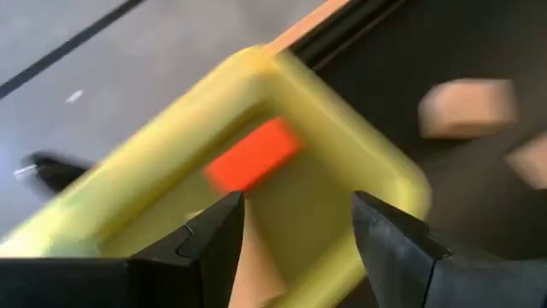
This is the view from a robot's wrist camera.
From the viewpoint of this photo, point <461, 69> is 210 mm away.
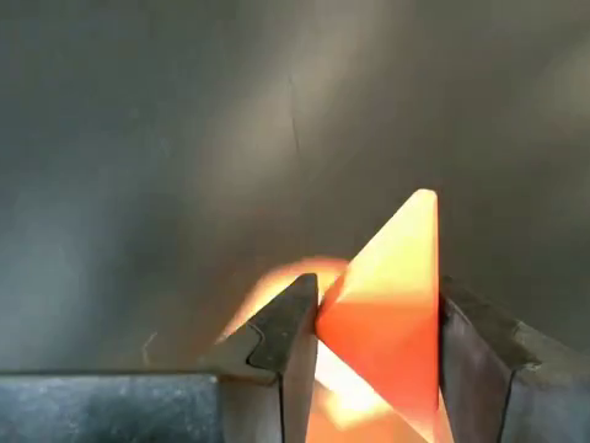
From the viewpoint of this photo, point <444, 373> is 85 mm away.
